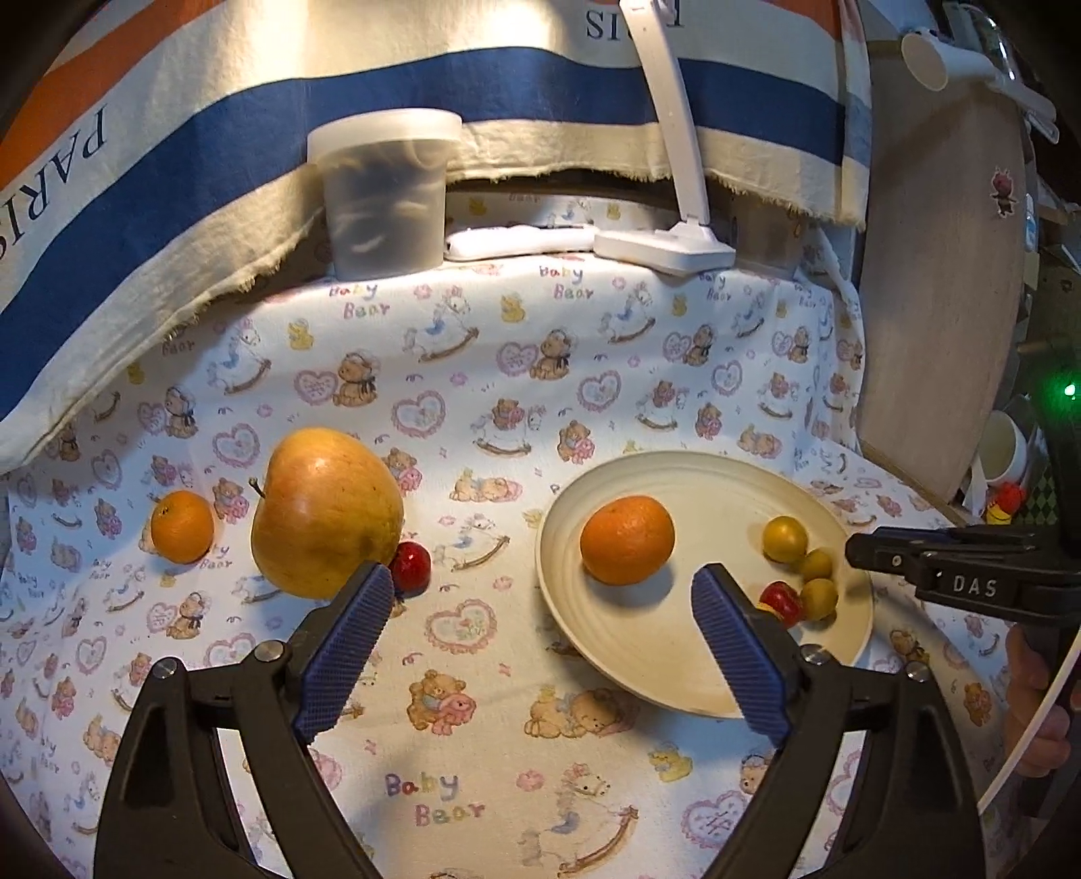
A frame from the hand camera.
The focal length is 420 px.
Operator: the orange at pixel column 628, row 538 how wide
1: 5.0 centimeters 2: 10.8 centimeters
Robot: 1: 5.0 centimeters
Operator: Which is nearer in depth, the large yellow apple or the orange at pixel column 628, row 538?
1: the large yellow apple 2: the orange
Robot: 1: the large yellow apple
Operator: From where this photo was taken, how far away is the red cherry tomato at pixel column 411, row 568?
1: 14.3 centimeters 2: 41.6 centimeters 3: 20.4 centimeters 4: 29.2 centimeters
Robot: 3: 20.4 centimeters
